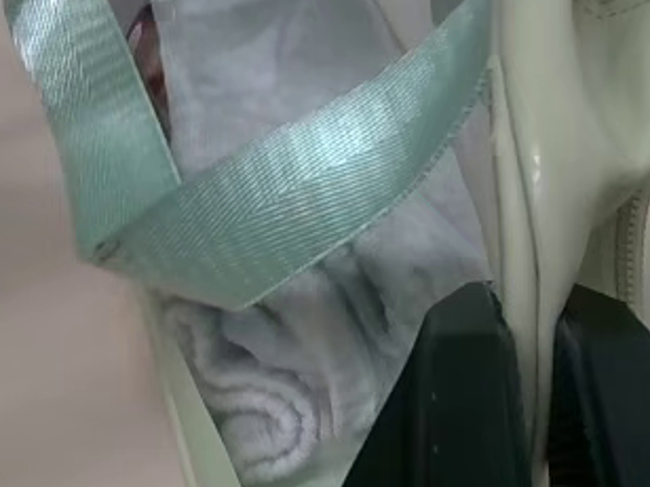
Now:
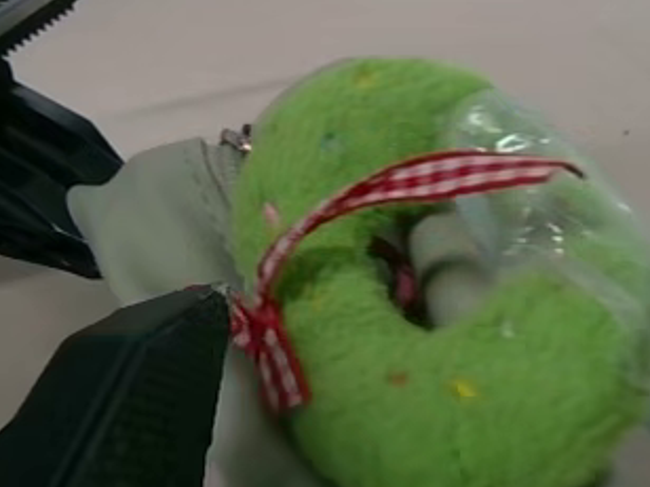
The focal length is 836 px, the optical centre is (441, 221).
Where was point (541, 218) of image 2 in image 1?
out of view
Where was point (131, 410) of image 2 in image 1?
on the gripper
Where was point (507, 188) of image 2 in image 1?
out of view
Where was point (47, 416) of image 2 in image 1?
on the gripper
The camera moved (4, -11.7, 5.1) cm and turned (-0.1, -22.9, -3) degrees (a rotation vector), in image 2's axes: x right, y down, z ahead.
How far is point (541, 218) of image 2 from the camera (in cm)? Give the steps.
In image 1: out of view, so can't triangulate
Depth: about 12.0 cm
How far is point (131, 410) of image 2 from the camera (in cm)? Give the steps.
In image 1: it moves with the camera, so can't triangulate
Depth: about 7.1 cm
